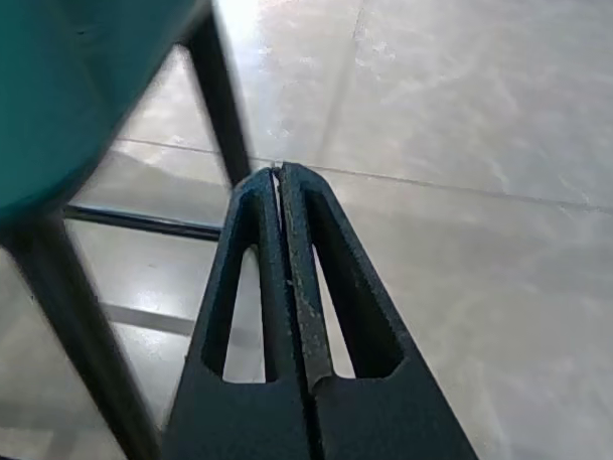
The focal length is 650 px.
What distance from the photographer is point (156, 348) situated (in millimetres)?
843

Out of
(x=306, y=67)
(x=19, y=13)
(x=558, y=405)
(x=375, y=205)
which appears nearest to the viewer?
(x=19, y=13)

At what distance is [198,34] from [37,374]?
1.700 feet

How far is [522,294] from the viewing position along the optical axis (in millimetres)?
907

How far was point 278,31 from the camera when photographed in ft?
4.296

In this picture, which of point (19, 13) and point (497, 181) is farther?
point (497, 181)

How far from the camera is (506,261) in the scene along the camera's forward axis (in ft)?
3.098

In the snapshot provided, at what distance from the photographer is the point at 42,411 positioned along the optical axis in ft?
2.575

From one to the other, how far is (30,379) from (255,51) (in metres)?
0.754

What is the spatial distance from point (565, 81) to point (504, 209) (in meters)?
0.343

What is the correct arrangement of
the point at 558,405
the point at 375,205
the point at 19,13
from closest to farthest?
the point at 19,13, the point at 558,405, the point at 375,205

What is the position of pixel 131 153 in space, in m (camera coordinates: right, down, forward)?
(-0.301, -0.131, 1.083)

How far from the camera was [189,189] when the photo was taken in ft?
3.373

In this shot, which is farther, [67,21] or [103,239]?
[103,239]

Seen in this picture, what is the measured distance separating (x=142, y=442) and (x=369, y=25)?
103.1 cm

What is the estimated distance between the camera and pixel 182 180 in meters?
1.041

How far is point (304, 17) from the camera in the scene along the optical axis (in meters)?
1.340

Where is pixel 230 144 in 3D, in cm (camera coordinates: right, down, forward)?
(-7.9, -8.6, 64.8)

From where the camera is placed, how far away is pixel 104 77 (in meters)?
0.290

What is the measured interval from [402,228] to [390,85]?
1.107 ft

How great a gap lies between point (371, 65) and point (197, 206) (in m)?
0.457

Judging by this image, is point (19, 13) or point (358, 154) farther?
point (358, 154)

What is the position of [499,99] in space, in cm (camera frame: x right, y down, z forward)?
(33.1, -22.8, 116.7)
